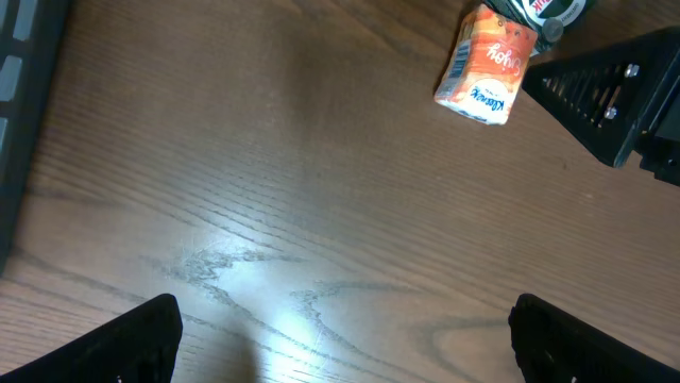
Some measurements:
Question: Tell me how much farther the gripper must advance to line up with the packet at (480, 84). Answer in centimetres. Return JSON.
Answer: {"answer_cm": 19.0}

Question: For a straight-on approach to the packet at (480, 84), what lateral and vertical repositioning does the gripper need first (centimetres)? Return JSON. Count right and down as positive.
Answer: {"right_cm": 10.2, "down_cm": -3.2}

